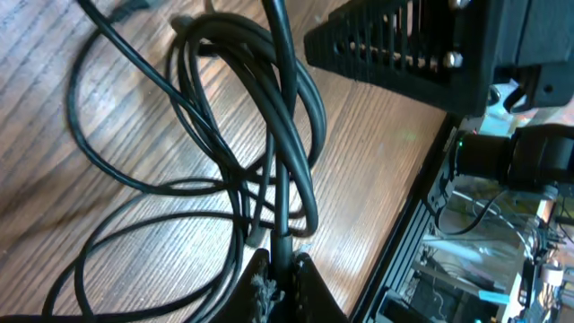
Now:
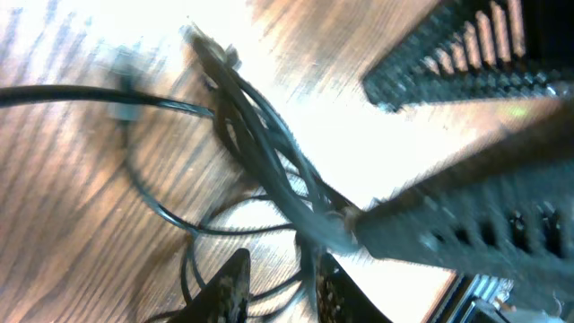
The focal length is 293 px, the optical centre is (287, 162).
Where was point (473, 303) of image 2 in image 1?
[385, 293]
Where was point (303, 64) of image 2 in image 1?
hidden
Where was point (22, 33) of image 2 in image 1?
out of view
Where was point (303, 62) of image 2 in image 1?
hidden
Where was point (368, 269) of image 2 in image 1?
hidden
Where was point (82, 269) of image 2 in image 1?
[24, 252]
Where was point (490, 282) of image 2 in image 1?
[397, 273]
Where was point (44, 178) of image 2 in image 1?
out of view
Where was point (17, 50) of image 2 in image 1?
out of view
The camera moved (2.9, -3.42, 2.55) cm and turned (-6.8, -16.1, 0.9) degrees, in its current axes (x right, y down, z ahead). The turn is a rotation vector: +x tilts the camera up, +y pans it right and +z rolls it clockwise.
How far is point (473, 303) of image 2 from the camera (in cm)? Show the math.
In image 1: (385, 293)
Lens distortion: small
Corrected for the turn = (385, 293) rotated by (6.8, 16.1, -0.9) degrees = (483, 266)
Disparity in y = 266 - 303 = -37 px
Pixels from centre = 266 - 162 = 104 px
Depth = (focal length * move down - pixels from centre * move ahead) / disparity = (293 * (-3.42) - 104 * 2.55) / (-37) = (-1002.06 - 265.2) / (-37) = -1267.26 / (-37) = 34.3 cm
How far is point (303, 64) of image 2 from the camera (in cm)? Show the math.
In image 1: hidden, so can't triangulate
Estimated depth: about 19.5 cm
